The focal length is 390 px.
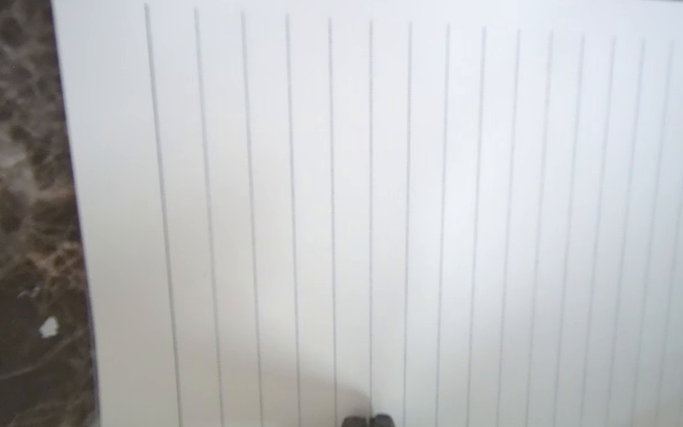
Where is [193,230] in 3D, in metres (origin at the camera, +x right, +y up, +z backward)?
(-0.032, -0.004, -0.088)

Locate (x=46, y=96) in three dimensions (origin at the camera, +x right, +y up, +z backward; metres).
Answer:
(-0.059, 0.022, -0.082)

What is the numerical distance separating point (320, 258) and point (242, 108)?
35 mm

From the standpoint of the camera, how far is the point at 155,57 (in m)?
0.083

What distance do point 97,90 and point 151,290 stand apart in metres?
0.041

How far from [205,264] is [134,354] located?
25mm

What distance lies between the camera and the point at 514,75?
0.304 feet

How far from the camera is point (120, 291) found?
0.290 ft

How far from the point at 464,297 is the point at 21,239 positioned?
0.100 metres

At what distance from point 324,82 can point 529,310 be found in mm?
75

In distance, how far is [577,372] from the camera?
4.13 inches

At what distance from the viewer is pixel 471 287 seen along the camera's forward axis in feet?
0.318

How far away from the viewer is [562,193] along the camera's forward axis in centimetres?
9.7

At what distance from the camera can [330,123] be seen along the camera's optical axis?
0.087 m

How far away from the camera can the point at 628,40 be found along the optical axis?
97 millimetres

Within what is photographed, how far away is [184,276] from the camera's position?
8.9 cm

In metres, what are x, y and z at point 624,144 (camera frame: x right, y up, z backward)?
(0.075, 0.017, -0.099)

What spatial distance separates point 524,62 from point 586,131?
0.94 inches
